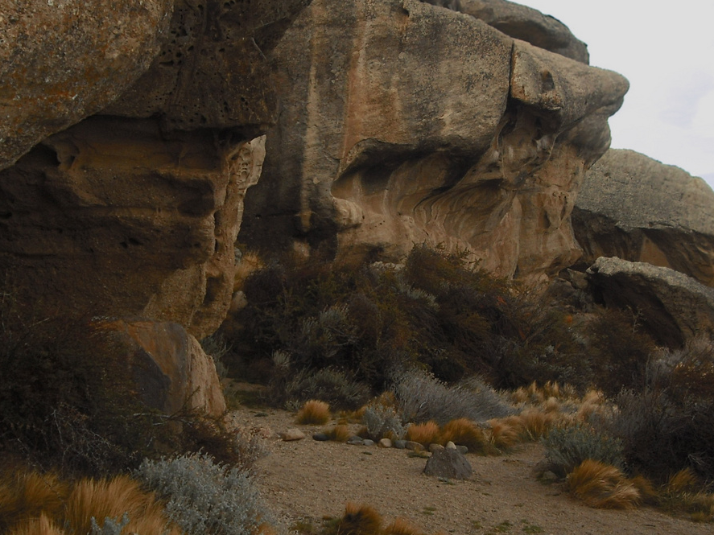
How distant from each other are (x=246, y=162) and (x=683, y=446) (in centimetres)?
481

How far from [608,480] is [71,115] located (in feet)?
16.8

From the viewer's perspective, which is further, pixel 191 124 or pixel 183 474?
pixel 191 124

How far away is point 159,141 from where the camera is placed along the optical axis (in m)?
5.95

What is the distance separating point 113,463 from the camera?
4.48 metres

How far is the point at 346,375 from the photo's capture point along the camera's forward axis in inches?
383

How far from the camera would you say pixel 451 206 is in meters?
15.5

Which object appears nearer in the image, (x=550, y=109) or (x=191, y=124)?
(x=191, y=124)

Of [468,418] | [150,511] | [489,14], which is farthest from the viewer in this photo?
[489,14]

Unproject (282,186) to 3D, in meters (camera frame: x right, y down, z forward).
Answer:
(-1.17, -1.26, 12.36)

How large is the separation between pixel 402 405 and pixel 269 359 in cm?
209

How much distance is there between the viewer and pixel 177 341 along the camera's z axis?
18.9 feet

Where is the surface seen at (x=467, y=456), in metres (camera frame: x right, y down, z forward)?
(1.06, 1.82, 7.74)

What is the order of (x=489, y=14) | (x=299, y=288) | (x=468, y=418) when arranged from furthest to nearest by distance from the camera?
(x=489, y=14), (x=299, y=288), (x=468, y=418)

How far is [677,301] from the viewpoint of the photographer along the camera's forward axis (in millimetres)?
14723

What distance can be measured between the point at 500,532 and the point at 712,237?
54.6 ft

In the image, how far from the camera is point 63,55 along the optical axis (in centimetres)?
323

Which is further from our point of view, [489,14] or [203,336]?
[489,14]

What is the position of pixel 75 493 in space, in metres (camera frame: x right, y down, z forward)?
(-1.33, 1.07, 3.67)

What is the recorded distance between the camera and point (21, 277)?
19.1 feet

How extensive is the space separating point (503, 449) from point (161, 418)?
4.26 m

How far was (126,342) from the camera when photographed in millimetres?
5339

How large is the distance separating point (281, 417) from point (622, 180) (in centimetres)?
1556
